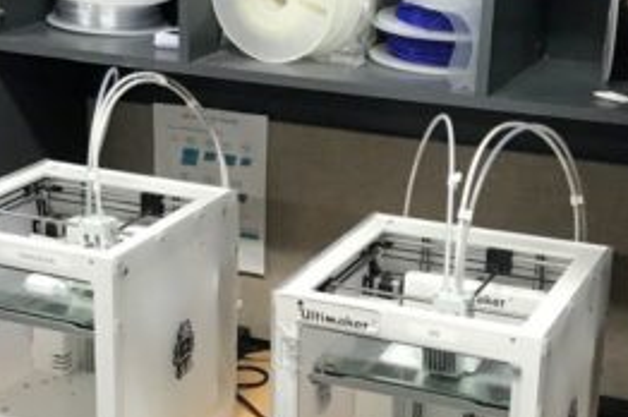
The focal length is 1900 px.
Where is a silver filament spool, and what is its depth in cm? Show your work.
Position in the image: (106, 8)
Endpoints: (53, 5), (161, 13)
Span in pixels = √((161 − 53)² + (13 − 5)²) = 108 px
Real span ≈ 17.3 cm
Distance from the camera = focal length × real span / span in pixels = 1900 × 17.3 / 108 = 304.4 cm
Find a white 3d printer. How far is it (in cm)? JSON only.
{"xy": [75, 327], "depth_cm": 262.7}
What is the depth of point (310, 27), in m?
2.81
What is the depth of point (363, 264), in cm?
267.5
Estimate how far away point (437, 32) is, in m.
2.75
